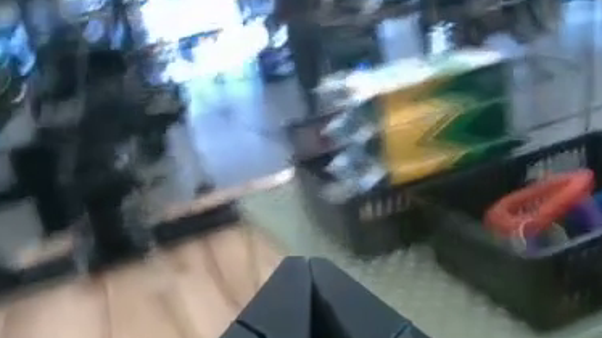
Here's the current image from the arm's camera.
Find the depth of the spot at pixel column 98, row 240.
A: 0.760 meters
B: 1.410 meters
A: 0.760 meters
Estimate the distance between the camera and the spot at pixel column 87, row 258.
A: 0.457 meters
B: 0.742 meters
B: 0.742 meters
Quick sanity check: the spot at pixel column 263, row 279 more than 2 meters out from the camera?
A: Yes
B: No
B: No
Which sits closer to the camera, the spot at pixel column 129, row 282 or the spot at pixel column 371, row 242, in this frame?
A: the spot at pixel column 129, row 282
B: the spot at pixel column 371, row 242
B: the spot at pixel column 371, row 242
